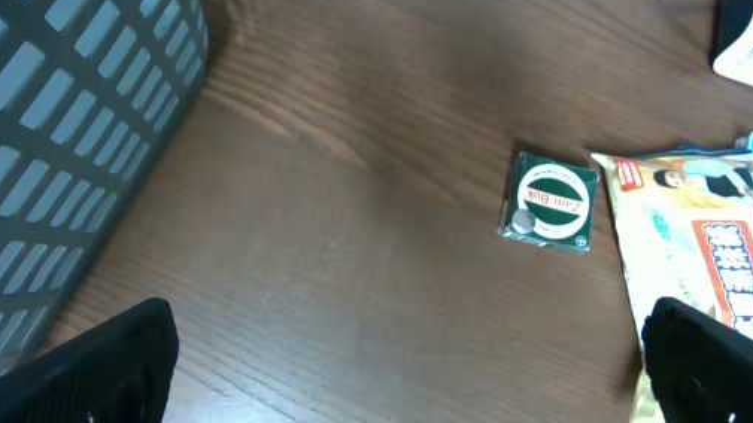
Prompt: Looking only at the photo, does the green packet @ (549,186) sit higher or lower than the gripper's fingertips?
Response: Higher.

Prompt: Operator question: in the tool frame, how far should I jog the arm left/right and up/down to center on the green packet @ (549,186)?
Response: Right: 4.2 in; down: 4.2 in.

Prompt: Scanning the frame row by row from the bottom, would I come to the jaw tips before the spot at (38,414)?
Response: No.

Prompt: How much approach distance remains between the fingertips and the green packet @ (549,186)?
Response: 9.5 in.

